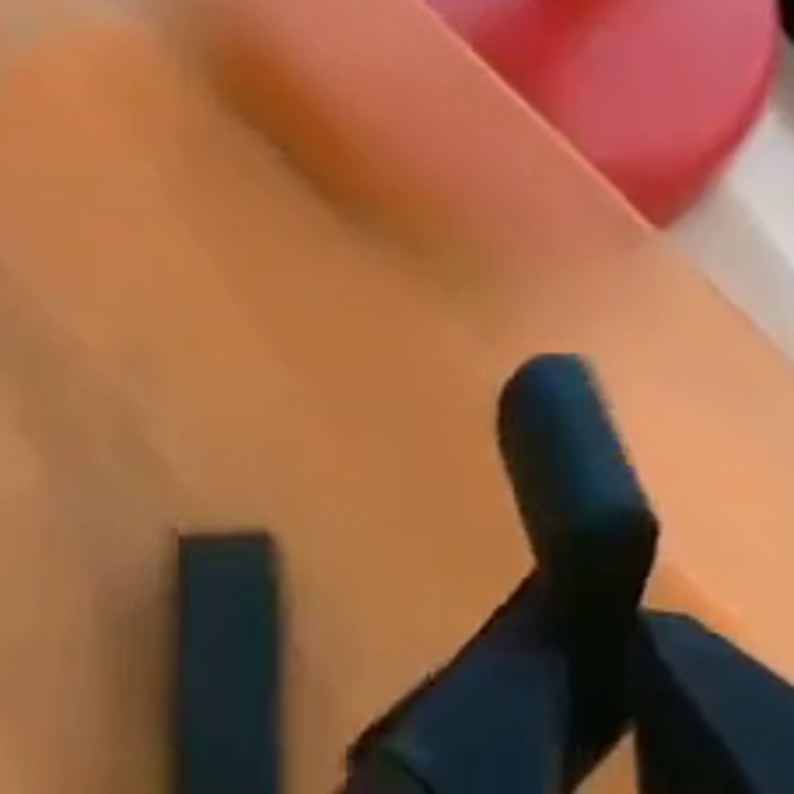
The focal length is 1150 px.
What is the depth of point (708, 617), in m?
0.26
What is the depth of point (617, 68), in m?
0.27
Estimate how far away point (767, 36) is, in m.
0.29
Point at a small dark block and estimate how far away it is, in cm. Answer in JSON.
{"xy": [229, 568], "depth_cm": 21.3}
